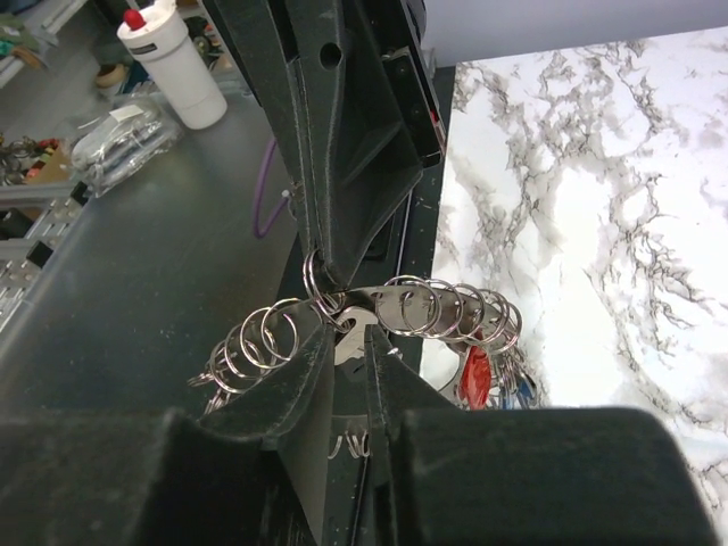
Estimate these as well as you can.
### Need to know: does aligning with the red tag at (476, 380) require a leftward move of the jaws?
No

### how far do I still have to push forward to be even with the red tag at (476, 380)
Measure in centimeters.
0.9

